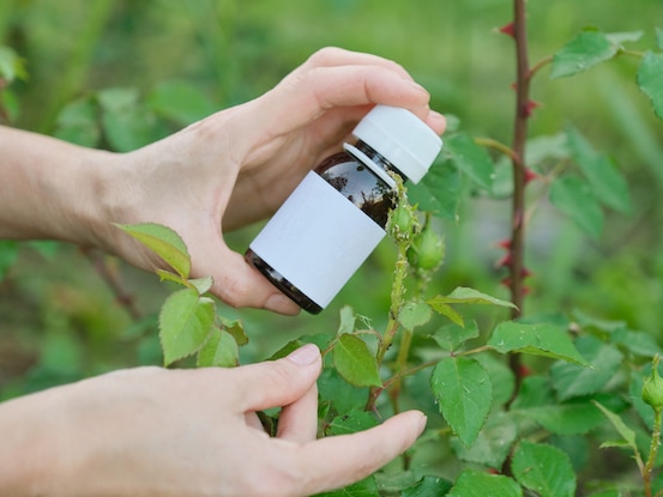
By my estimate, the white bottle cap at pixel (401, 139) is 44.2 centimetres from the camera.
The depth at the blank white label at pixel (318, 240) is 43.8 centimetres.
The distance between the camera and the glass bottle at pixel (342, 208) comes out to 43.6 centimetres.
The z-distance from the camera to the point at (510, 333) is 42.7 centimetres.
